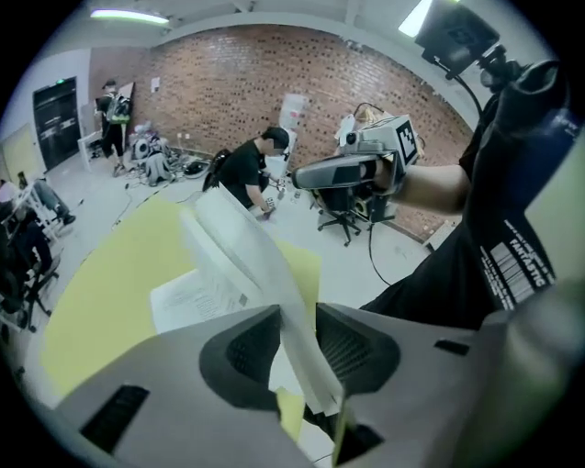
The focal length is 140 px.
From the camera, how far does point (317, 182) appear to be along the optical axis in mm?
151

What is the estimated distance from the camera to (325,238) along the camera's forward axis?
1698mm

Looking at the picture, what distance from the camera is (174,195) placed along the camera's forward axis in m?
1.441

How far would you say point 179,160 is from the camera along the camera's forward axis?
182.7 centimetres

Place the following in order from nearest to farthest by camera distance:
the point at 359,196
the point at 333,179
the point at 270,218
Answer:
1. the point at 333,179
2. the point at 359,196
3. the point at 270,218

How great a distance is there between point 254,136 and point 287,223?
1596 mm

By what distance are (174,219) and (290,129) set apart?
2032 millimetres

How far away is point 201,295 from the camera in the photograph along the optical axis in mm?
238

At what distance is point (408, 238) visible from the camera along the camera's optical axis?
7.869ft

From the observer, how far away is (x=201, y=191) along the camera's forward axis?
5.213 feet

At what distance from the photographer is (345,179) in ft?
0.491

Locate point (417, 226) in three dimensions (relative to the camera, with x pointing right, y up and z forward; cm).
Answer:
(265.1, 17.6, 234.6)

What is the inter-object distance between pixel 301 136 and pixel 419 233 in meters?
3.111

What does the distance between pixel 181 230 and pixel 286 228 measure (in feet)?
4.388

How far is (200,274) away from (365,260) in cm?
181.9

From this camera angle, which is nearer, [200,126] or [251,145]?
[251,145]

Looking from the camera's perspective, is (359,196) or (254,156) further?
(254,156)

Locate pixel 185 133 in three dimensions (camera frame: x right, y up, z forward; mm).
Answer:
(-2106, 1986, 2005)

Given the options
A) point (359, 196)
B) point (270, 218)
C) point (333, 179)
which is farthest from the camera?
point (270, 218)

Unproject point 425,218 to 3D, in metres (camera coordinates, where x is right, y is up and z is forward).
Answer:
(2.757, 0.326, 2.199)

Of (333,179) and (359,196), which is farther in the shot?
(359,196)

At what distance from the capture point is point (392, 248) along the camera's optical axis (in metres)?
2.009

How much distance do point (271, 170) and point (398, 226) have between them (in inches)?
102.53
